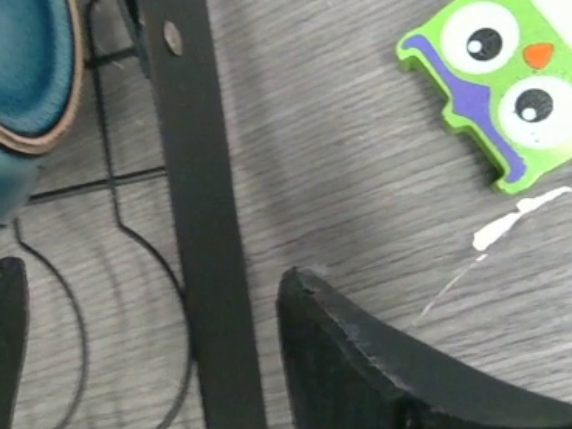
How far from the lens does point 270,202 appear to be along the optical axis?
8.06 inches

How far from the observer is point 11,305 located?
0.397ft

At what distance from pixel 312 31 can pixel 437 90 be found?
4.0 cm

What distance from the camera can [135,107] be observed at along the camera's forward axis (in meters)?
0.210

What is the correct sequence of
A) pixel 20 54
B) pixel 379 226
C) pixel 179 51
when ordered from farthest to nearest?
pixel 379 226 → pixel 179 51 → pixel 20 54

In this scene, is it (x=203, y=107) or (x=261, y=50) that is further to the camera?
(x=261, y=50)

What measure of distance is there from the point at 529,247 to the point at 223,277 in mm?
82

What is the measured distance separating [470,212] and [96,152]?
0.114 metres

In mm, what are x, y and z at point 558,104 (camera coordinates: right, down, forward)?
(63, -26, 170)

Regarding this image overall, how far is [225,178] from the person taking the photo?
0.176m

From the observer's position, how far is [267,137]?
204 millimetres

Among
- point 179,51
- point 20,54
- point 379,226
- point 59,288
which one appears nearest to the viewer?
point 20,54

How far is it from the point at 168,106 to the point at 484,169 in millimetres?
92

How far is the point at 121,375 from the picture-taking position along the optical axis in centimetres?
21.6

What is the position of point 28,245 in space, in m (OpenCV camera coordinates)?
(-0.088, 0.011, 0.220)

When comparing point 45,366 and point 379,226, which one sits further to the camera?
point 45,366

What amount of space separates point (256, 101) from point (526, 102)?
0.074 meters

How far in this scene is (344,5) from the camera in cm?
19.9

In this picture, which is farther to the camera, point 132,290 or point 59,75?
point 132,290

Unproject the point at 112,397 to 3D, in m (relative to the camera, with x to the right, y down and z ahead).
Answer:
(-0.058, 0.061, 0.217)

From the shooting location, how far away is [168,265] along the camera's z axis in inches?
8.22

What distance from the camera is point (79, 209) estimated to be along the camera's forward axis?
0.708ft

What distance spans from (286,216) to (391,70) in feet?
0.168
